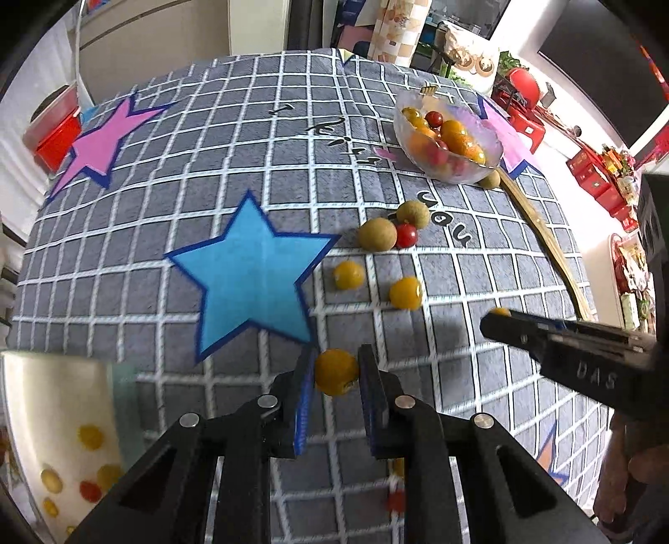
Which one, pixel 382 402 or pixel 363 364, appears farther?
pixel 363 364

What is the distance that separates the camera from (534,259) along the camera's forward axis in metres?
0.224

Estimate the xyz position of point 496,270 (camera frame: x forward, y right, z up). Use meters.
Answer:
(0.209, 0.150, 0.014)

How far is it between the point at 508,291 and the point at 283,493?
0.815 ft

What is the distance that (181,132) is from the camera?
0.213 metres

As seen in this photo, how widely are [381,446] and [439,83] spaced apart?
1.667ft

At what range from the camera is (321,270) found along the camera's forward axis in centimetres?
18.3

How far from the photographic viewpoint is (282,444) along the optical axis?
0.064m

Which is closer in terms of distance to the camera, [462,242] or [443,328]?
[443,328]

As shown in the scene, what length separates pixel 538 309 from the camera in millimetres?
205

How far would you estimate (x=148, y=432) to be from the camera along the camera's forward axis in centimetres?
12.4

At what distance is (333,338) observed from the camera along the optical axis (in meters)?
0.169

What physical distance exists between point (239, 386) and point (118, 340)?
0.350ft

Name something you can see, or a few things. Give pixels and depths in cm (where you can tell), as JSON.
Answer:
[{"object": "white tray", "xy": [54, 393]}, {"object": "blue star", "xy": [251, 276], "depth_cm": 17.4}, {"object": "yellow cherry tomato", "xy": [335, 373], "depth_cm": 11.0}, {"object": "red tomato", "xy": [407, 235], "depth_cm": 18.7}]

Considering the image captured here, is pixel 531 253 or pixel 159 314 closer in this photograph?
pixel 159 314

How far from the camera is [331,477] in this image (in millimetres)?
136

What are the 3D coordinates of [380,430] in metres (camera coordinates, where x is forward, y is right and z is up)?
(0.071, 0.014, -0.045)
